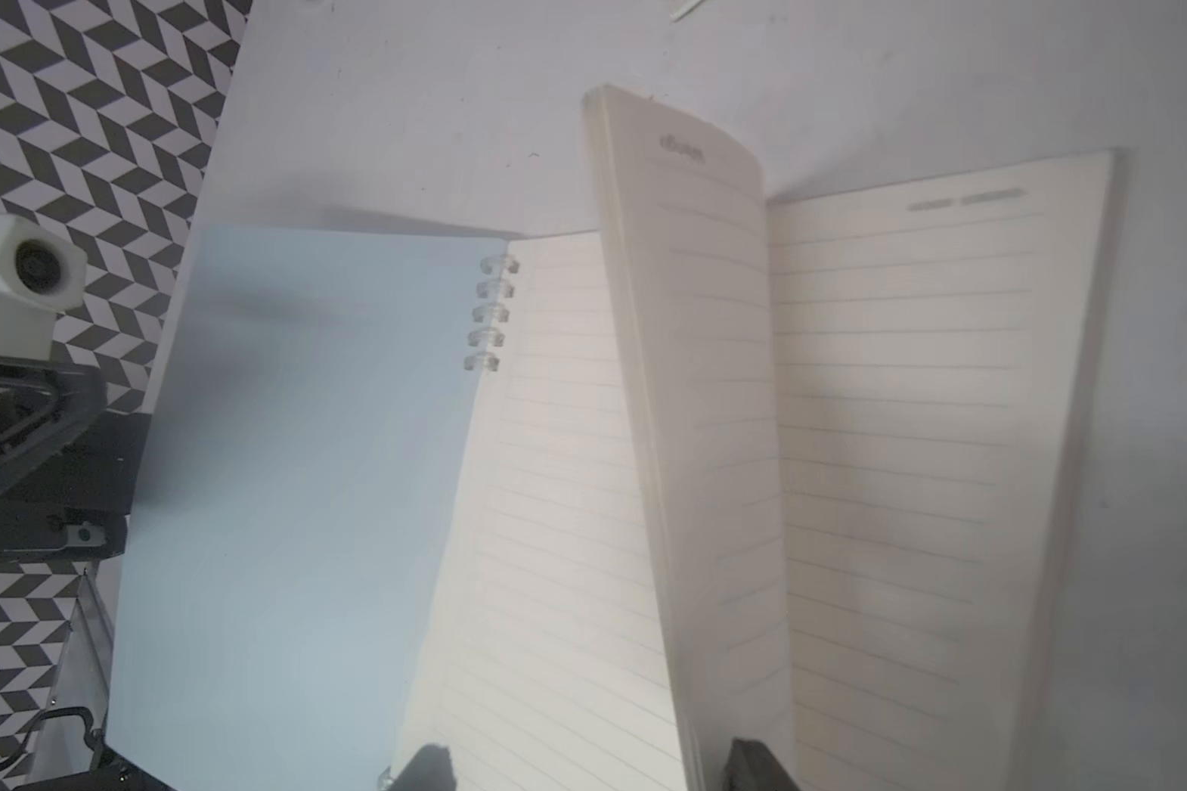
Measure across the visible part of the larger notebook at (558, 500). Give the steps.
Actual span ≈ 27.8 cm
Endpoints: (270, 462), (1055, 567)
Span in pixels = √((1055 − 270)² + (567 − 462)²) = 792 px
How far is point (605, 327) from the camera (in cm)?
17.1
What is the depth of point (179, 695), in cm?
26.3
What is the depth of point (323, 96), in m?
0.338
